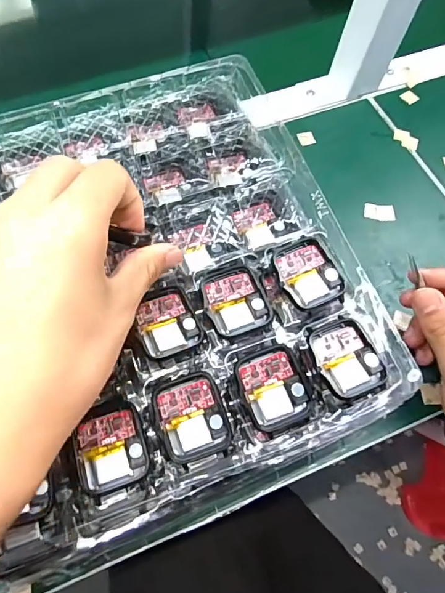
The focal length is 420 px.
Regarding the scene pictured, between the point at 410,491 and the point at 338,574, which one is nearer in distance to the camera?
the point at 338,574

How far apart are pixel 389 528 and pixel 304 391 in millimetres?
901

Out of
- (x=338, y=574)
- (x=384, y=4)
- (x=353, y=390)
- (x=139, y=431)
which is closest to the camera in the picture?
(x=139, y=431)

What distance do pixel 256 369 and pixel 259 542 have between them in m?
0.25

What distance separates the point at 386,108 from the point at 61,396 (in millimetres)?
444

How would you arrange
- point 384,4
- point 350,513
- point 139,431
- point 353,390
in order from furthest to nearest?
point 350,513, point 384,4, point 353,390, point 139,431

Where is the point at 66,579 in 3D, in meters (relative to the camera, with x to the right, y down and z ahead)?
(-0.097, 0.175, 0.270)

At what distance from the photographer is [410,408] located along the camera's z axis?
0.34 m

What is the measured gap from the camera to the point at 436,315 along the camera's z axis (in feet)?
0.95

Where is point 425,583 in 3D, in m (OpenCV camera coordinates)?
(0.410, 0.581, 0.944)

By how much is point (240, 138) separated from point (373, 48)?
18.2 cm

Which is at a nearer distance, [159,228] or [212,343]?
[212,343]

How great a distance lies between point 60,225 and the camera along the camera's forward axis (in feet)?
0.52

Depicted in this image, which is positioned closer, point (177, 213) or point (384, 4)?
point (177, 213)

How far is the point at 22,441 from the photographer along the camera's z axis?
15.0 centimetres

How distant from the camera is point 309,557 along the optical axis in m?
0.42

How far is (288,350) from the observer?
0.833ft

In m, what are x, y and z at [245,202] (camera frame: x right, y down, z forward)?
(0.016, -0.067, 0.297)

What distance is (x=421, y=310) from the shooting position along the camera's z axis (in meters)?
0.29

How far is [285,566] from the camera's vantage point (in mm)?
406

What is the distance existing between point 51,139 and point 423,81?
1.320ft

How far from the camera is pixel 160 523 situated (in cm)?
28.7

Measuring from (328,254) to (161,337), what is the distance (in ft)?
0.39
